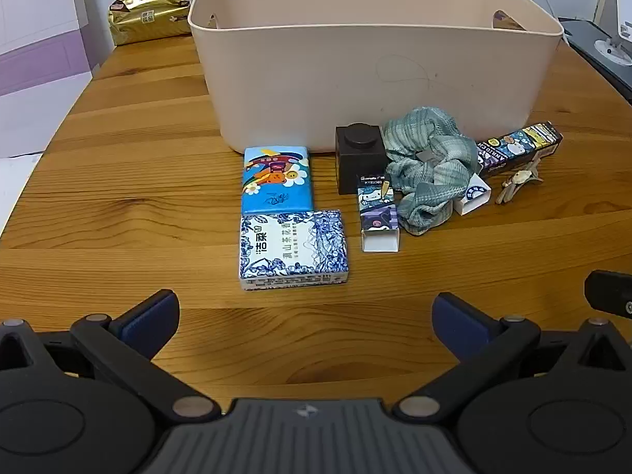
Q: Width of the blue-and-white floral tissue pack at (287, 248) please. Reply in plain English.
A: That'd be about 62 mm.
Q: Tell me how wide the small cartoon box at (276, 173) is. Reply in plain English.
A: Looks like 47 mm.
Q: What distance is the gold packet at (152, 10) from the camera at? Reply in plain English.
A: About 475 mm.
Q: hey which is further back, the blue-and-white floral tissue pack at (287, 248) or the small cartoon box at (276, 173)
Reply in plain English.
A: The more distant is the small cartoon box.
